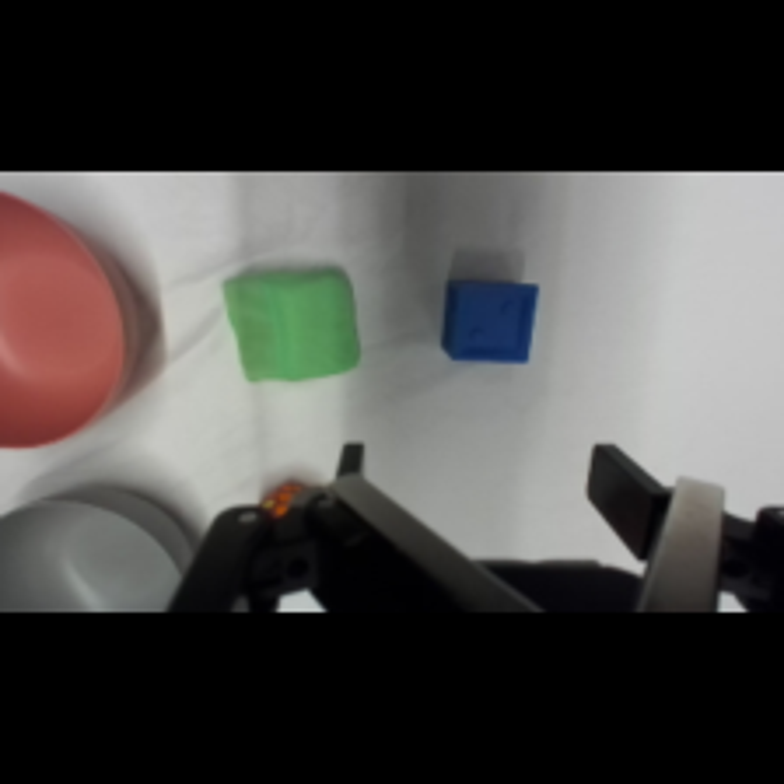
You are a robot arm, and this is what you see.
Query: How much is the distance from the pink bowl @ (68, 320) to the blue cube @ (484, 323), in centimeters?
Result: Roughly 32.2 cm.
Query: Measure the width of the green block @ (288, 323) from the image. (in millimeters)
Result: Roughly 92 mm.
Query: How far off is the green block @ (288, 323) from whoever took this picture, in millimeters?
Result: Roughly 300 mm.
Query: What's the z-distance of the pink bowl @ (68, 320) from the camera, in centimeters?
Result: Roughly 33.4 cm.
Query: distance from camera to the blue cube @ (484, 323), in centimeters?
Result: Roughly 29.2 cm.
